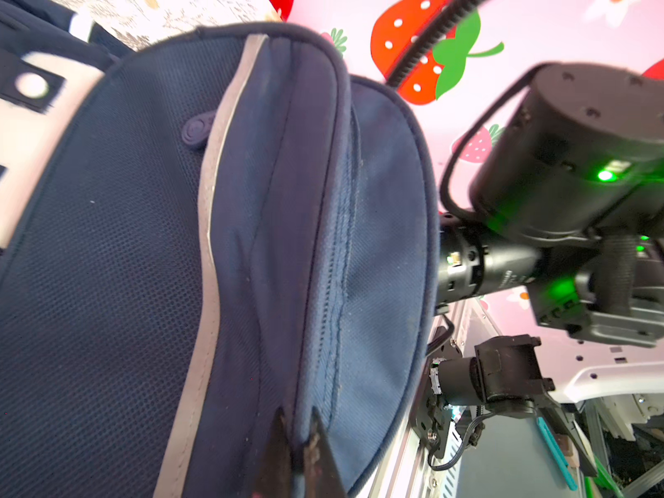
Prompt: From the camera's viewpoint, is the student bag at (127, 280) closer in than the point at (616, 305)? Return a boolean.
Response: True

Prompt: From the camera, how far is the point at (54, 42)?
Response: 169 mm.

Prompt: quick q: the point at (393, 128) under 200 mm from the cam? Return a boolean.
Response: True

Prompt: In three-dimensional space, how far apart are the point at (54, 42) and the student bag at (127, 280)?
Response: 173 mm.

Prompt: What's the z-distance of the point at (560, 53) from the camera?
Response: 480 mm.

